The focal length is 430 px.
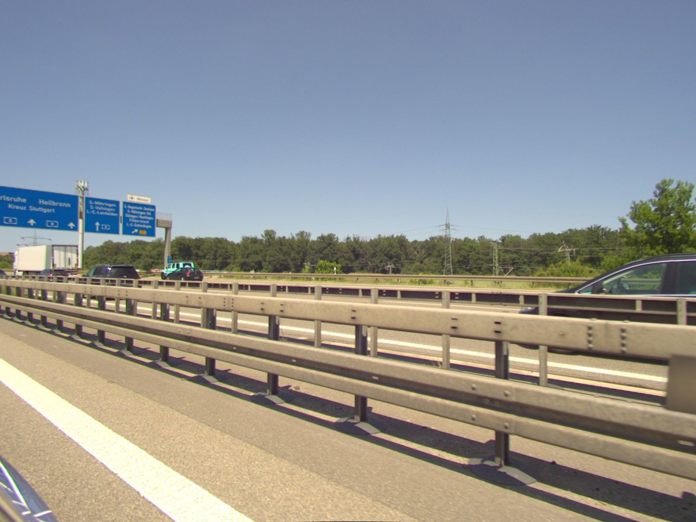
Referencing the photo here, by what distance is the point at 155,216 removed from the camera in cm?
6012

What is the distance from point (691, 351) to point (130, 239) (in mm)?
60896

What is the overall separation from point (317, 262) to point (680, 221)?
30.5 metres

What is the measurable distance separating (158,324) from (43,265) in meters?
50.1

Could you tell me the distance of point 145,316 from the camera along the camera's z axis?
1449cm

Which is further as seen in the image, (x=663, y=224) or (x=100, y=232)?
(x=100, y=232)

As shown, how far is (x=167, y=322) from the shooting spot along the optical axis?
498 inches

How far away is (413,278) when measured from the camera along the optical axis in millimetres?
31388

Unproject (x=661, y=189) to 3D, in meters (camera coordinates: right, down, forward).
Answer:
(19.43, -4.32, 26.69)

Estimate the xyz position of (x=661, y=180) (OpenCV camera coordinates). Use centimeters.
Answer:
(1929, -480, 2656)

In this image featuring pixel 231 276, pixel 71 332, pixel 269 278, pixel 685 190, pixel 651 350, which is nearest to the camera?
pixel 651 350

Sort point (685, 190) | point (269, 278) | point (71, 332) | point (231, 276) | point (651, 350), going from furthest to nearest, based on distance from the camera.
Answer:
point (231, 276) → point (269, 278) → point (685, 190) → point (71, 332) → point (651, 350)

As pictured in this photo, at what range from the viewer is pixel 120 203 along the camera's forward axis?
54463 mm

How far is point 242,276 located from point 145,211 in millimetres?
20868

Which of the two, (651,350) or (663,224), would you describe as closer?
(651,350)

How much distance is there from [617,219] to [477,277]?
9506 millimetres

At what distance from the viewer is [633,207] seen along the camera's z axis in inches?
1079

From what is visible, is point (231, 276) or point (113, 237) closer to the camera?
point (231, 276)

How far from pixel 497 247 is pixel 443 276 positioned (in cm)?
3302

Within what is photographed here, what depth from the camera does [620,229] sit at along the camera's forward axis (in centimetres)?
2712

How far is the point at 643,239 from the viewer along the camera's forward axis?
26.0 m

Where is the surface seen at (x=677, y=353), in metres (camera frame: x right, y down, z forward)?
(1.75, 0.48, 2.29)

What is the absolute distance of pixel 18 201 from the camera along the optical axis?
1852 inches
